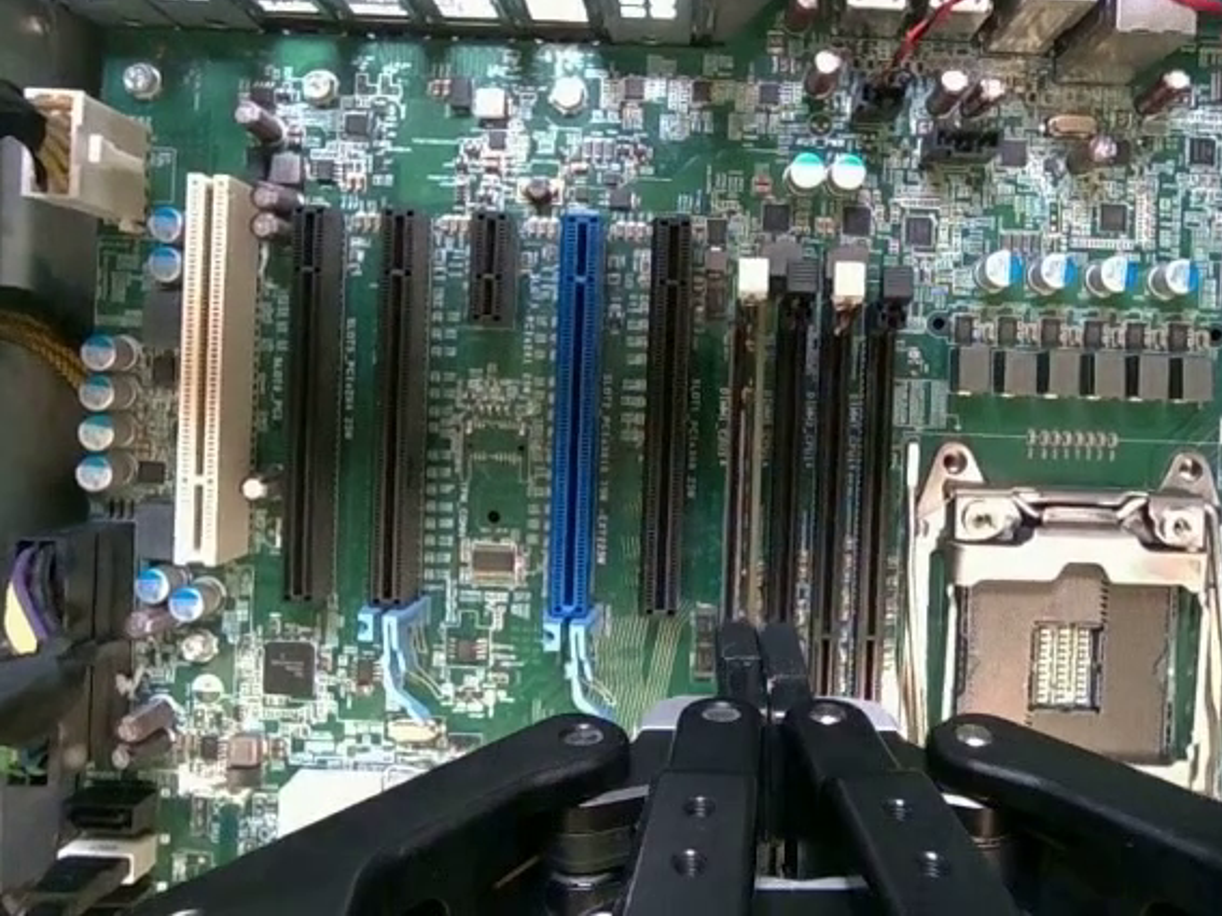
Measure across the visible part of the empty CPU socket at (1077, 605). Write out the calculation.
Physical span ~ 5.9 cm
Opposite edges: (953, 600), (1201, 611)
Apparent span = sqrt((1201 - 953)**2 + (611 - 600)**2) = 248 px
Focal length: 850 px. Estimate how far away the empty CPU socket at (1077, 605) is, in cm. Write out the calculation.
Depth = focal length * physical span / apparent span = 850 * 5.9 / 248 = 20.2 cm
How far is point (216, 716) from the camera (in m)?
0.198
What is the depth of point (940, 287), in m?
0.198
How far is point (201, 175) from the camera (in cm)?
18.1
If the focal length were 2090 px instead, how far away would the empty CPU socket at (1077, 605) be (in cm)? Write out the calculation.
Depth = focal length * physical span / apparent span = 2090 * 5.9 / 248 = 49.7 cm
